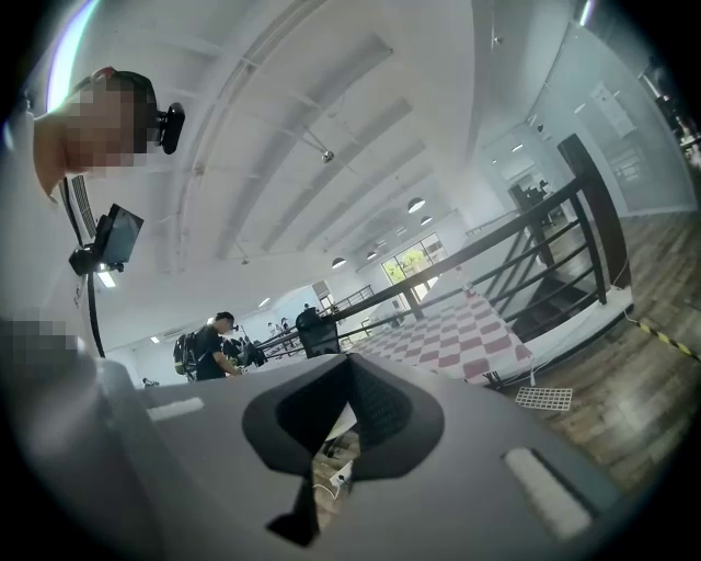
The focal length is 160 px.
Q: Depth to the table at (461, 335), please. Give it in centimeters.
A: Around 63cm.
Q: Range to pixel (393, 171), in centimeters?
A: I'd estimate 433cm.
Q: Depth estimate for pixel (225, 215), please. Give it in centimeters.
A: About 306cm from the camera.
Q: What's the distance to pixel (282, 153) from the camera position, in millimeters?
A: Somewhere near 2452mm.
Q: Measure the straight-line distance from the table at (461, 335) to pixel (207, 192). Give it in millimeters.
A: About 4069mm, straight-line.
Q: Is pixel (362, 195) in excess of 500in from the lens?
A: Nope
